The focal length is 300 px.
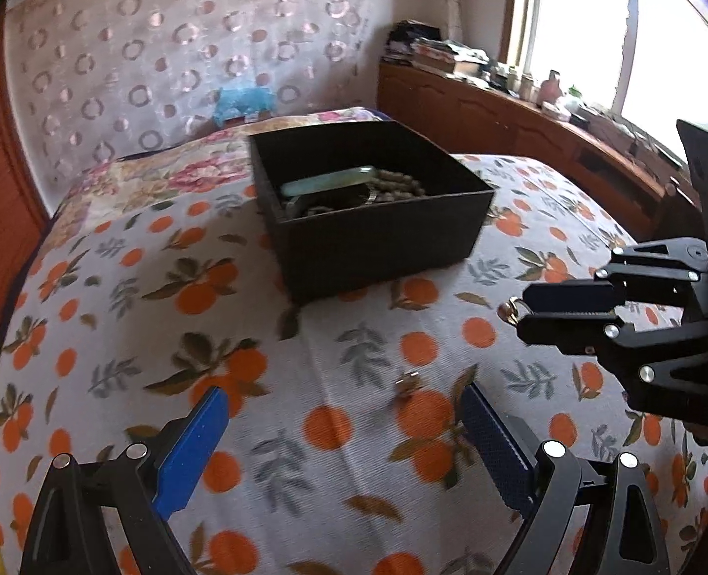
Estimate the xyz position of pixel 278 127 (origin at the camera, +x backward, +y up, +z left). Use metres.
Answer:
(-1.124, 0.678, 0.310)

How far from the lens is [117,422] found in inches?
4.25

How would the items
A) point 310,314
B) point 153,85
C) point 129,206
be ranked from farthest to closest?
point 153,85, point 129,206, point 310,314

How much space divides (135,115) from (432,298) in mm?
2027

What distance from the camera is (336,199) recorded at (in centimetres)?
21.7

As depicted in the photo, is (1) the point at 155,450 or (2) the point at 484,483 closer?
(1) the point at 155,450

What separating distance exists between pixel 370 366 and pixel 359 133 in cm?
18.6

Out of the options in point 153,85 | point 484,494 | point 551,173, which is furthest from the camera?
point 153,85

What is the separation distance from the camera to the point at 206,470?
0.102 meters

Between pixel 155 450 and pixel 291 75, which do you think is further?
pixel 291 75

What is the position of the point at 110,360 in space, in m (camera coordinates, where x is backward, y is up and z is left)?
(-0.130, -0.040, 0.141)

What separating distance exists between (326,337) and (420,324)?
52 millimetres

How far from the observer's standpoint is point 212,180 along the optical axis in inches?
32.82

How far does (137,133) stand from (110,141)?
0.613 ft

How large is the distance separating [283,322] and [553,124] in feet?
4.592

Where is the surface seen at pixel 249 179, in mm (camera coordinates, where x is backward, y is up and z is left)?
(-259, 101, 97)

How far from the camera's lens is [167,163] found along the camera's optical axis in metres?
0.943

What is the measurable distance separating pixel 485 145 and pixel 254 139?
1.510 m

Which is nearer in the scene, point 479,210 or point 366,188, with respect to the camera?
point 479,210

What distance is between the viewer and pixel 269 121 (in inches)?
45.94

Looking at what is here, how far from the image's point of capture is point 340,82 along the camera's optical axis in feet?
5.711

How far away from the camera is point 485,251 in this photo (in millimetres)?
211

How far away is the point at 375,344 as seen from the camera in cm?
15.3
